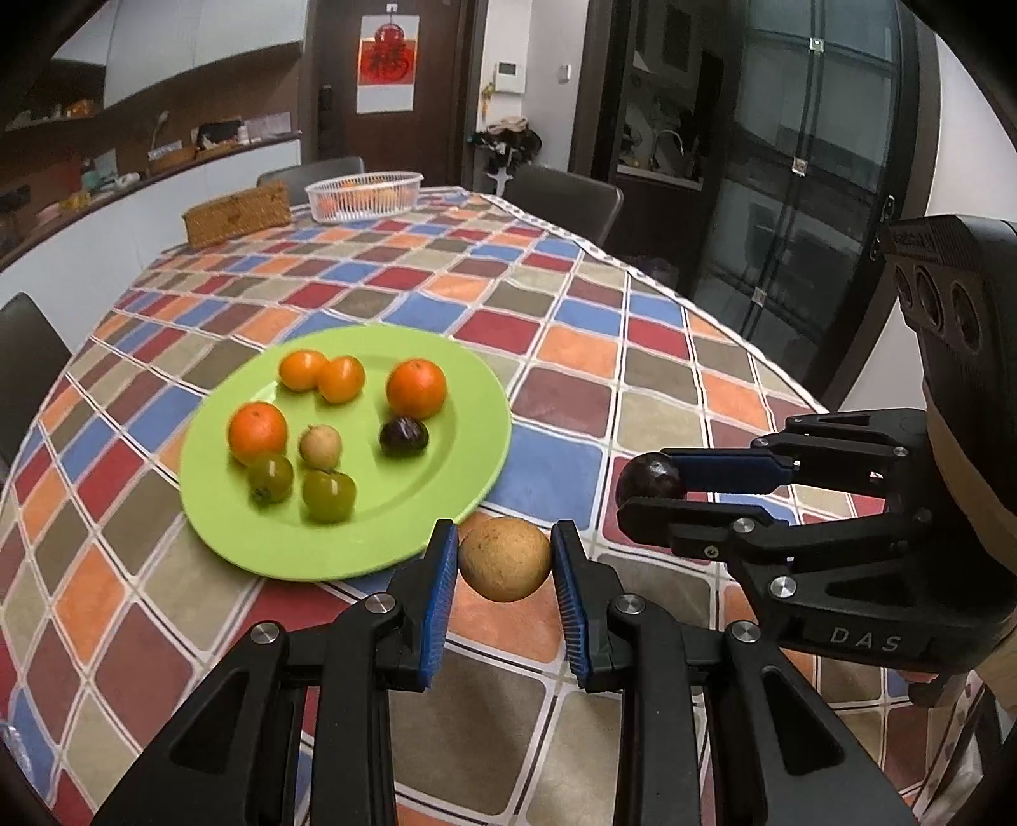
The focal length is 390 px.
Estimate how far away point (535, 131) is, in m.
1.70
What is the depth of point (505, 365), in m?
0.31
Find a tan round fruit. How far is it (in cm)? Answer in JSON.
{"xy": [506, 558], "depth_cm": 10.9}
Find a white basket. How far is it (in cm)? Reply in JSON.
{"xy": [364, 196], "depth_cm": 61.3}
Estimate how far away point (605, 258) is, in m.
0.55
